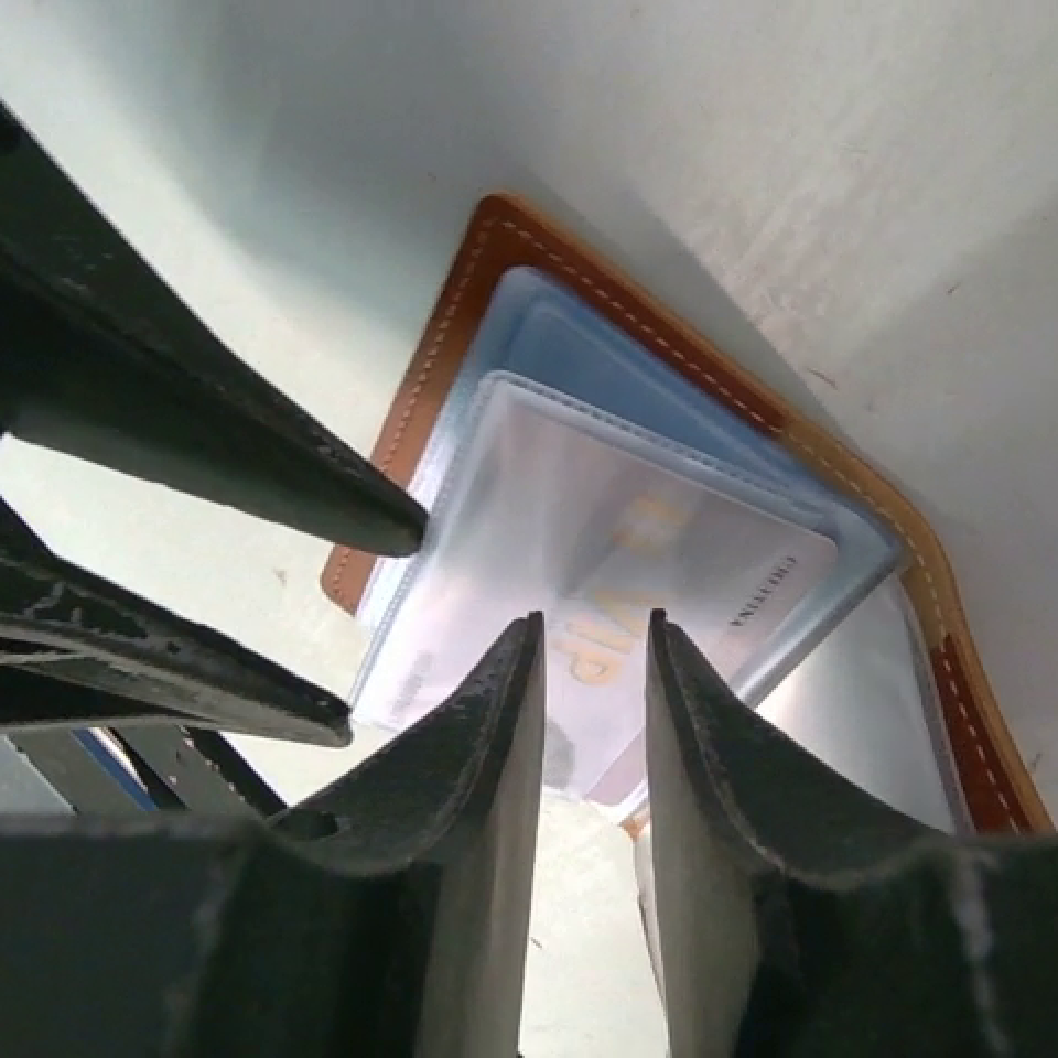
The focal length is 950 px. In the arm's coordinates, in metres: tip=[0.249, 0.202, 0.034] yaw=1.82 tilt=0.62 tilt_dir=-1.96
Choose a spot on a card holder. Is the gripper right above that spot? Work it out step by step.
Card holder: pixel (514, 241)
Going straight down, the gripper lands at: (614, 614)
Error right in the image: about -0.028 m
Error up in the image: about 0.053 m
Image right, in the arm's axes = (cos(yaw), sin(yaw)) = (cos(1.82), sin(1.82)) = (-0.247, 0.969)
Image up, in the arm's axes = (-sin(yaw), cos(yaw)) = (-0.969, -0.247)
Move = error right * image right + error up * image up = -0.028 * (-0.247, 0.969) + 0.053 * (-0.969, -0.247) = (-0.044, -0.040) m
New position = tip + move = (0.249, 0.202) + (-0.044, -0.040) = (0.205, 0.162) m
Length of the move = sqrt((-0.044)^2 + (-0.040)^2) = 0.059 m
Lined up (within 0.02 m)? 0.059 >= 0.02, so no
